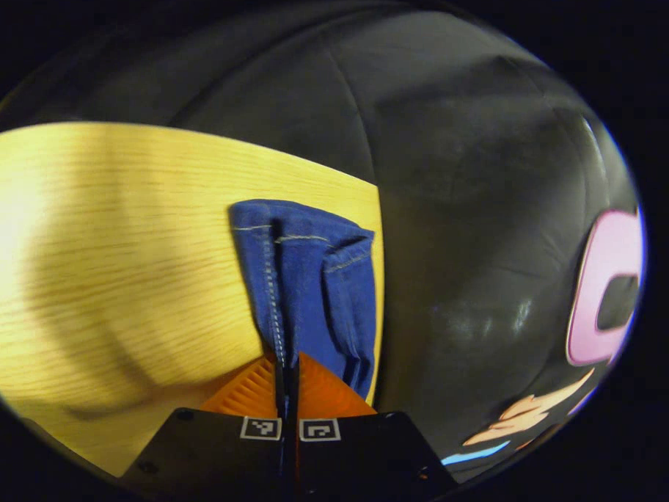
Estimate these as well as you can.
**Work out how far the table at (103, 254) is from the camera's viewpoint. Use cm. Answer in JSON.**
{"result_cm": 5.4}

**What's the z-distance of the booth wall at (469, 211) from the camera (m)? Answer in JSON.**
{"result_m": 0.306}

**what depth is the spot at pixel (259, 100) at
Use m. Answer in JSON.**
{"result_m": 0.354}

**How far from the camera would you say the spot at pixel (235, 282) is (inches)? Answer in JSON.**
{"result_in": 4.5}

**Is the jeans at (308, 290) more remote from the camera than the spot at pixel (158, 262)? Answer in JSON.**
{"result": true}

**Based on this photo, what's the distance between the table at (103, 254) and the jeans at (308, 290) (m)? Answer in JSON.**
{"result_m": 0.118}

